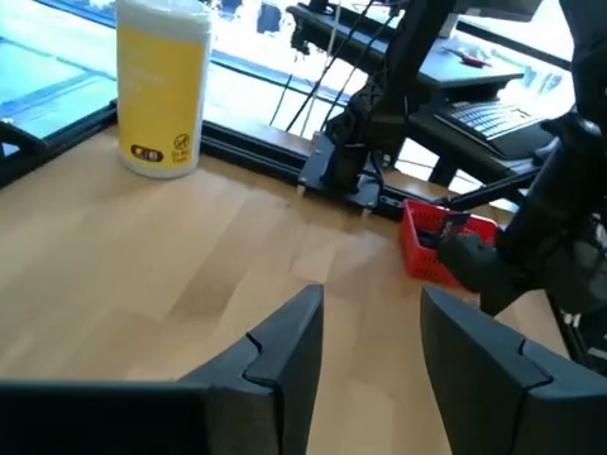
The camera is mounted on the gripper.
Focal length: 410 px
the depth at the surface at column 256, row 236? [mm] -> The depth is 529 millimetres.
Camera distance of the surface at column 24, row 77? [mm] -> It's about 2452 millimetres away.
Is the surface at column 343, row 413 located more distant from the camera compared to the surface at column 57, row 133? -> no
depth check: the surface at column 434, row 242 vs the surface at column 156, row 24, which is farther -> Looks like the surface at column 434, row 242.
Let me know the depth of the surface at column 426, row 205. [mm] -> About 587 millimetres.
